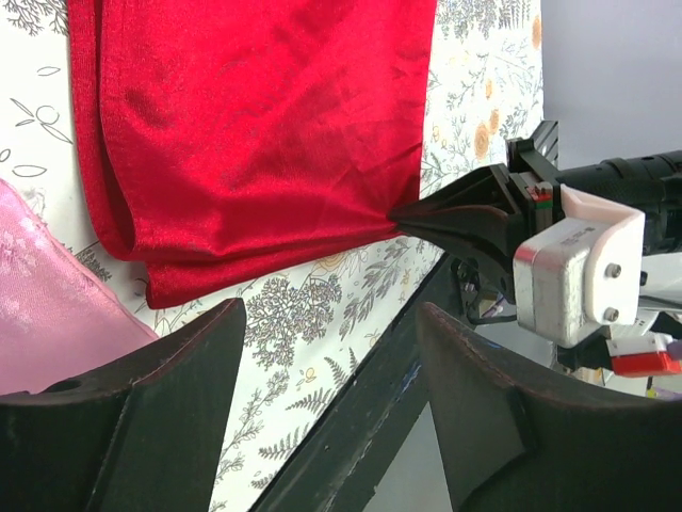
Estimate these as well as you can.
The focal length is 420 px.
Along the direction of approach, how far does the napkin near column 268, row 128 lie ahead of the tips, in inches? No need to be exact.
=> Approximately 4 in.
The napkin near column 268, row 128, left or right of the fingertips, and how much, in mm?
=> That's 33 mm to the left.
